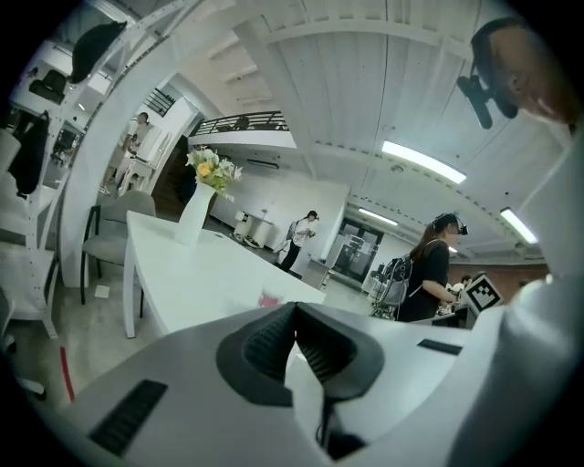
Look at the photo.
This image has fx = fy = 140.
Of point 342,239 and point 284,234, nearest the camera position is point 342,239.
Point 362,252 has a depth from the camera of 4.58 m.
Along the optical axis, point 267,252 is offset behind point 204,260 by 3.08 m.
